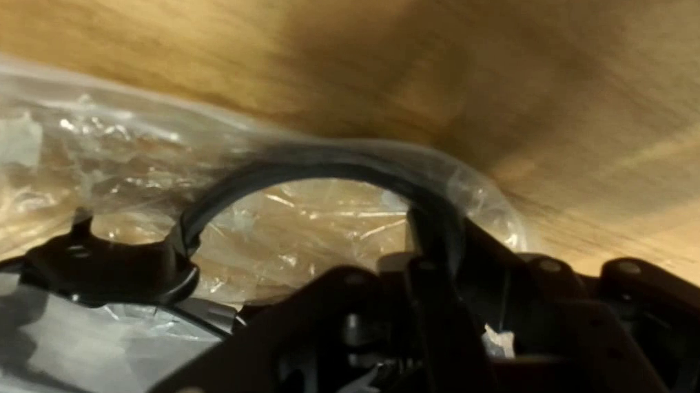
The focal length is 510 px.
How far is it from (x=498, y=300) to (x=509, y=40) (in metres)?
0.062

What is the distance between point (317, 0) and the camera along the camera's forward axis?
0.310ft

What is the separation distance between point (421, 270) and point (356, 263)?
6.2 centimetres

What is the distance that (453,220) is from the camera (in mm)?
141

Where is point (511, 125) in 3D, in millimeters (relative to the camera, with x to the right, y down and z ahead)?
(38, -17, 118)

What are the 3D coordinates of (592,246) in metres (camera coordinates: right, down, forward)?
(0.081, 0.017, 0.167)

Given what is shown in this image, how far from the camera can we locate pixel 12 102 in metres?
0.128

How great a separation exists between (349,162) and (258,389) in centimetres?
6.3

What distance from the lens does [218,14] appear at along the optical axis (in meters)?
0.100

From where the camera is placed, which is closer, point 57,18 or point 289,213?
point 57,18

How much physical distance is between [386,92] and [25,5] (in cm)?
7.7

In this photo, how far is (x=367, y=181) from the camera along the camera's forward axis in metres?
0.134

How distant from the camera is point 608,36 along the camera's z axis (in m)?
0.093

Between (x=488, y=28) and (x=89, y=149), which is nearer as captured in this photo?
(x=488, y=28)

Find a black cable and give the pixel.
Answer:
[314,168]

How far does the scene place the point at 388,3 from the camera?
9.3cm

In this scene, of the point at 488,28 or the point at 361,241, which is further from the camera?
the point at 361,241

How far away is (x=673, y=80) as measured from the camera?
0.329 feet
